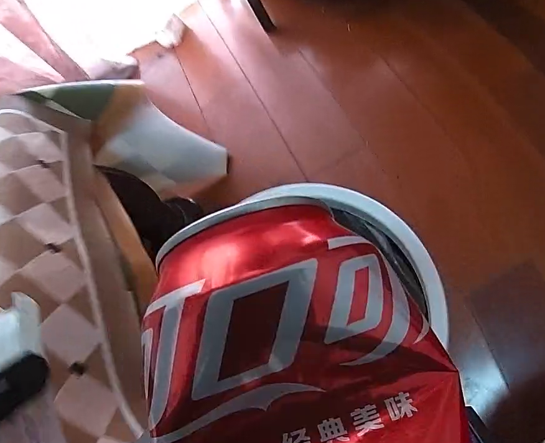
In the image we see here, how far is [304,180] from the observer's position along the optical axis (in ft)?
2.18

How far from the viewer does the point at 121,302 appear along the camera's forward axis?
365mm

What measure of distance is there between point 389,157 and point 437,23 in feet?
1.14

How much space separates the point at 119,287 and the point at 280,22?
0.73m

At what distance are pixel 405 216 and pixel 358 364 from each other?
20.50 inches

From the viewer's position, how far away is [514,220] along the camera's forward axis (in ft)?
1.63

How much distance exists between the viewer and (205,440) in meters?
0.08

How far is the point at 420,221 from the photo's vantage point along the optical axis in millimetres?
556

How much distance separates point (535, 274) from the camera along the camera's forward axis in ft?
1.51

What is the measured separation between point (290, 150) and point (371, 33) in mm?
318

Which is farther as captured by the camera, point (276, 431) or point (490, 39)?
point (490, 39)

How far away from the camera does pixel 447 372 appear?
0.08 m

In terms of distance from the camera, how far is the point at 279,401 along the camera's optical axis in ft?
0.27

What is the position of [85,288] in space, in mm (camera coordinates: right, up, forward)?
(-181, -55, 335)

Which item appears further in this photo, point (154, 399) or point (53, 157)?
point (53, 157)

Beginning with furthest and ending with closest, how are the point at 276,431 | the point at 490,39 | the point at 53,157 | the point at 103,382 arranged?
the point at 490,39 > the point at 53,157 > the point at 103,382 > the point at 276,431

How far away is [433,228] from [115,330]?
1.490ft

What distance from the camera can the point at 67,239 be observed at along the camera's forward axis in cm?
35.5

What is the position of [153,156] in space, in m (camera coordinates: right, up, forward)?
(-0.199, 0.115, 0.621)

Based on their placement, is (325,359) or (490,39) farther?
(490,39)

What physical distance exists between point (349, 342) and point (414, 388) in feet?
0.06

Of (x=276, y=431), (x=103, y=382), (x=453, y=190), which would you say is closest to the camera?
(x=276, y=431)

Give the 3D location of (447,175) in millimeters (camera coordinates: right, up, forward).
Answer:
(270, 83, 562)
